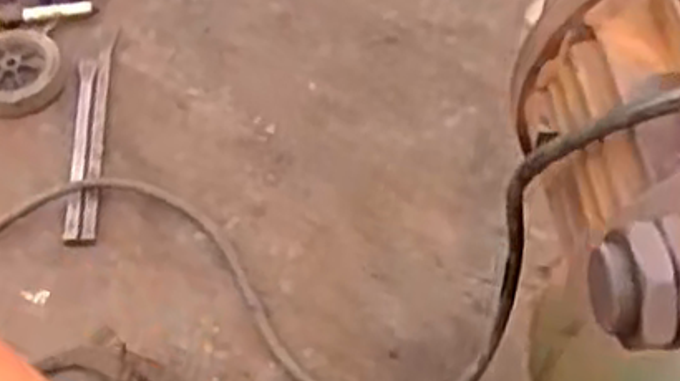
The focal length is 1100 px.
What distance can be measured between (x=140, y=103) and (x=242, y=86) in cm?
12.8

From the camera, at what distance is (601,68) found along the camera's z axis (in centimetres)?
72.0

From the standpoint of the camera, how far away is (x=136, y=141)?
1.30 meters

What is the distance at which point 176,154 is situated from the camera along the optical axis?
1291mm

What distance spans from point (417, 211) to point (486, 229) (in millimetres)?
82

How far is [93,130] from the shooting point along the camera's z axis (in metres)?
1.30

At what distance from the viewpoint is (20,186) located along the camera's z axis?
4.164ft

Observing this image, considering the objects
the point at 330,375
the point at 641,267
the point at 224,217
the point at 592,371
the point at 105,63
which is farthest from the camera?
the point at 105,63

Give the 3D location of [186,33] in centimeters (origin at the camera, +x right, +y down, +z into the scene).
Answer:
(-20.3, -20.7, 144.3)

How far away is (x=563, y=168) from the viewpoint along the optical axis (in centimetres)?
72.4

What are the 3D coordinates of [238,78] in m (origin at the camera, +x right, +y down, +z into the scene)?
(-0.128, -0.140, 1.371)

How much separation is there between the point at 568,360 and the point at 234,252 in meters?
0.64

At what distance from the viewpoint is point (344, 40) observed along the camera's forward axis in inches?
54.97

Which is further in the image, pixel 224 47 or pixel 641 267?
pixel 224 47

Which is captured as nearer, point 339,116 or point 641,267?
point 641,267

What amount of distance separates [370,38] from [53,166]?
42.5 cm

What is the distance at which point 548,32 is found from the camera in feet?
2.49

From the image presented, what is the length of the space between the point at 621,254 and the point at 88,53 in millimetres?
1074

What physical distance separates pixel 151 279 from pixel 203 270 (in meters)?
0.06

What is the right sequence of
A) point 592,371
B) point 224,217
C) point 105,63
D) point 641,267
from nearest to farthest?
1. point 641,267
2. point 592,371
3. point 224,217
4. point 105,63

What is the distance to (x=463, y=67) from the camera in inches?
54.80

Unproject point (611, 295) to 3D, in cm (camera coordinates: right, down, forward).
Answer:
(10.4, 4.0, 42.9)

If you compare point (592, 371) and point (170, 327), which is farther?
point (170, 327)
